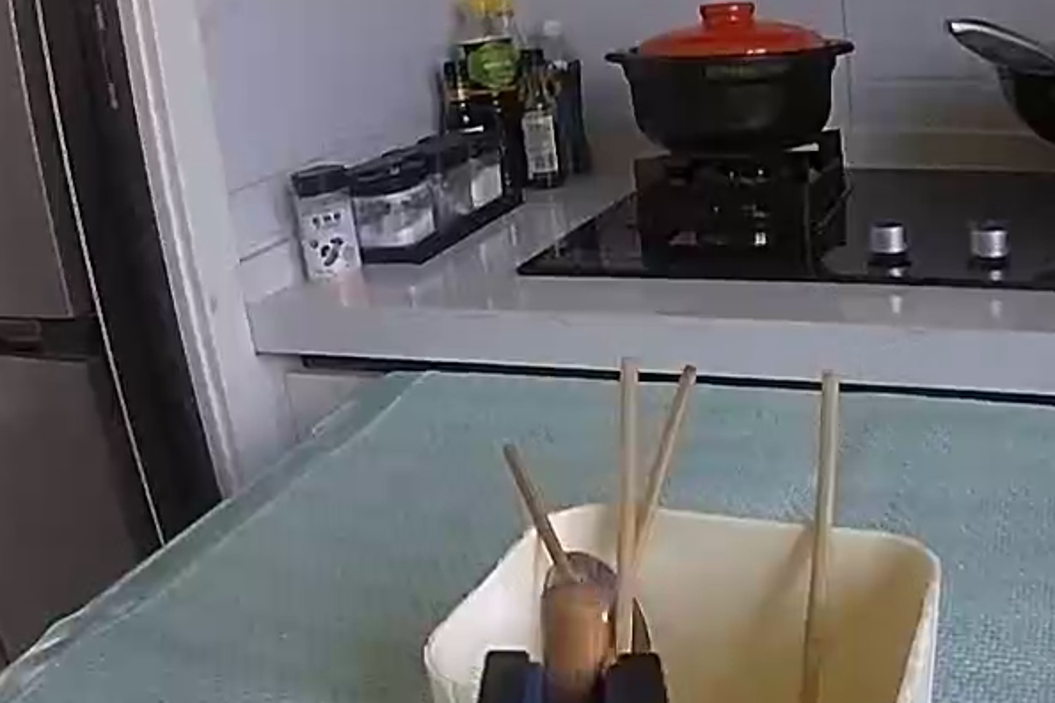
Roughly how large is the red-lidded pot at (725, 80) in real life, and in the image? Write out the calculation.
Actual span ≈ 20.5 cm
Edges: (626, 78), (833, 78)
Apparent span = 833 - 626 = 207 px
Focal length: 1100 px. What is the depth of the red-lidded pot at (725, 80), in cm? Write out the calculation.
Depth = focal length · actual span / apparent span = 1100 · 20.5 / 207 = 108.9 cm
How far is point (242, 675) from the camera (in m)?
0.565
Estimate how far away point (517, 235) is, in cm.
113.4
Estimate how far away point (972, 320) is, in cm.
77.5
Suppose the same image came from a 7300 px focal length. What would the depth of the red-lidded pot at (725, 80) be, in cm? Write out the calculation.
Depth = focal length · actual span / apparent span = 7300 · 20.5 / 207 = 722.9 cm
